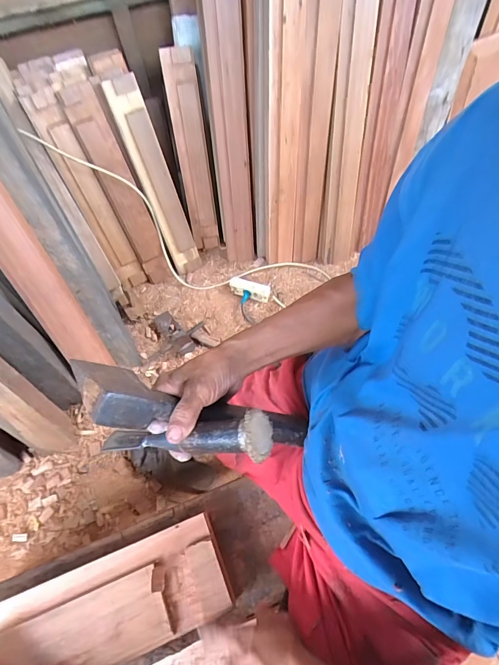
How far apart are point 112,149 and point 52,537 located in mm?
1169

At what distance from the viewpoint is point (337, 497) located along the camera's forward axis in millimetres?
429

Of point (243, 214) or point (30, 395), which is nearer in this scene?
point (30, 395)

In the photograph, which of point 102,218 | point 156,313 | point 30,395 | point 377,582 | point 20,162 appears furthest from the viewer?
point 156,313

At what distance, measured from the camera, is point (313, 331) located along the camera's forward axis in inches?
18.50

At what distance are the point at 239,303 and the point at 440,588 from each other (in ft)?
3.934

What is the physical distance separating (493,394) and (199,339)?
3.814ft

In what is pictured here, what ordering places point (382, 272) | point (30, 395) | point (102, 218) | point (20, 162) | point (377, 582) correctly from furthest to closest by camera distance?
point (102, 218) > point (30, 395) > point (20, 162) > point (377, 582) > point (382, 272)

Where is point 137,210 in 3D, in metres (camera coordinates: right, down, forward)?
(-0.390, -0.425, 1.303)

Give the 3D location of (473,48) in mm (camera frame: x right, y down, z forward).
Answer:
(763, -967, 1280)

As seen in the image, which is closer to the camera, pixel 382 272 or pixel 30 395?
pixel 382 272

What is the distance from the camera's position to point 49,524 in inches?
44.31

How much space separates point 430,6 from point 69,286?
135.7cm

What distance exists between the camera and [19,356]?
3.388ft

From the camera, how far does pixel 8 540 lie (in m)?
1.109

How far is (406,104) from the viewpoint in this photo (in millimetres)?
1294

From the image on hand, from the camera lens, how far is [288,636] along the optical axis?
1.316ft

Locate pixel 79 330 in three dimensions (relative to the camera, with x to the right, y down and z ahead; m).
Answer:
(-0.510, -0.007, 1.127)

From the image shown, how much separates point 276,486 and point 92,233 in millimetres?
1093

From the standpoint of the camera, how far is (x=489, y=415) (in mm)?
253

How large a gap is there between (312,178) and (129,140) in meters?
0.665

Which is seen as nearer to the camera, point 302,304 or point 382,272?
point 382,272

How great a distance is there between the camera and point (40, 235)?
3.195 feet
